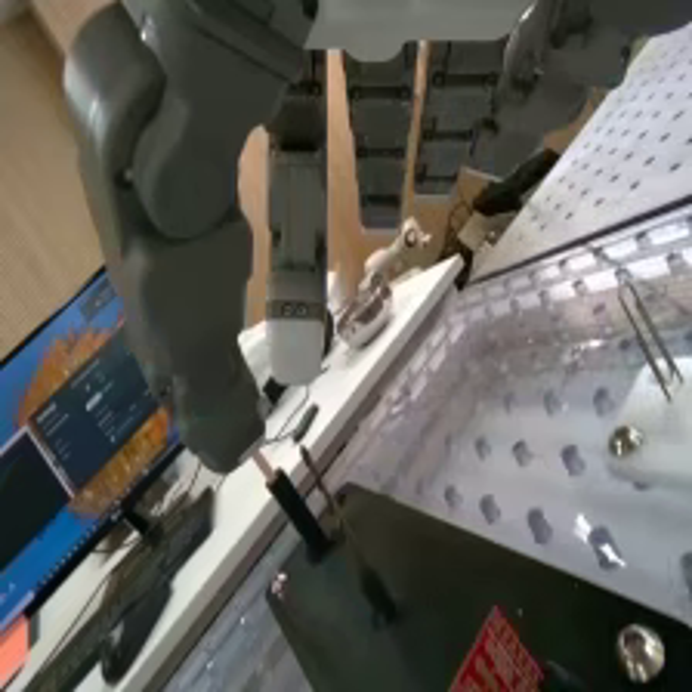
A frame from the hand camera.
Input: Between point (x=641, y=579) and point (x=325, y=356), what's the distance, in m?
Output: approximately 0.842 m
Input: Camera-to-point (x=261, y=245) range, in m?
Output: approximately 2.549 m
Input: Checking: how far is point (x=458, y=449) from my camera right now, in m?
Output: approximately 0.219 m
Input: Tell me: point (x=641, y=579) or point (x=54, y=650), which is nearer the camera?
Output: point (x=641, y=579)
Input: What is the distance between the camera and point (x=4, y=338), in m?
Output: approximately 2.193 m
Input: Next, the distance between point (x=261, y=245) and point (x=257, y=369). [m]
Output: approximately 1.640 m
